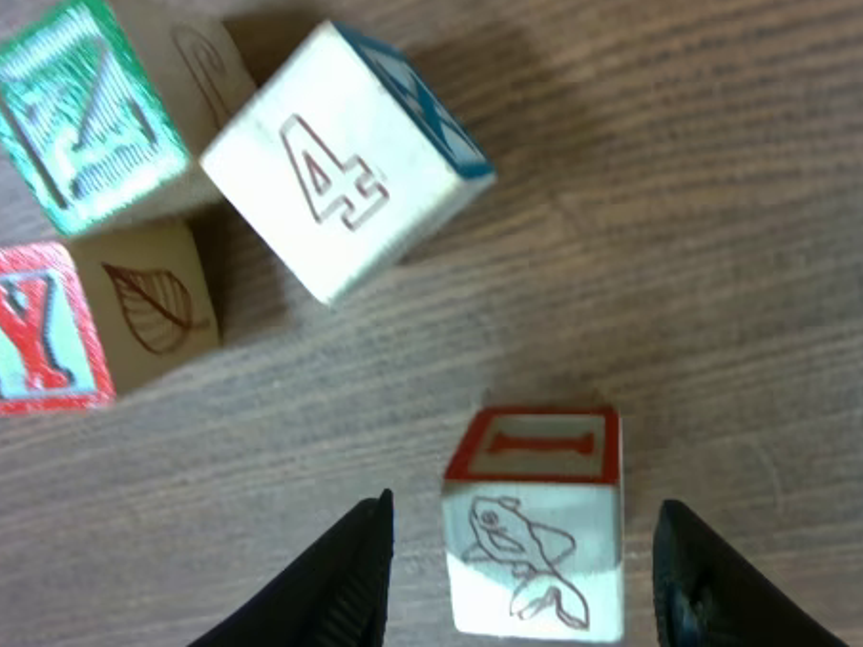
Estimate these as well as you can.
Should a gripper that must stay clear of the green-print cube near x=111, y=90 avoid moving right from the fish drawing near x=514, y=542, as seen by the camera?
No.
To put the green-print cube near x=111, y=90 on the opposite side of the fish drawing near x=514, y=542 in the camera's view, should it be moved left or right?
Right.
